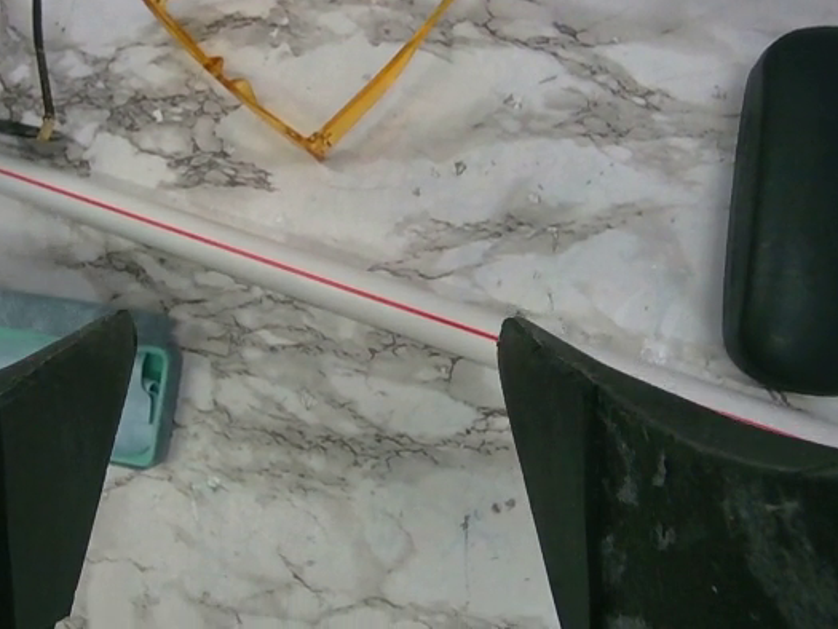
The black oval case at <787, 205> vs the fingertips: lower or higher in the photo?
In the photo, the black oval case at <787, 205> appears higher than the fingertips.

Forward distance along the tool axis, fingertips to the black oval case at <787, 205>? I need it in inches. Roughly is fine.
Looks like 4 inches.

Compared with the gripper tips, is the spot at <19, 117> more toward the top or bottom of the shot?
The spot at <19, 117> is closer to the top edge than the gripper tips.

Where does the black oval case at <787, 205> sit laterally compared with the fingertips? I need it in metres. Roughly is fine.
Roughly 0.20 metres right.

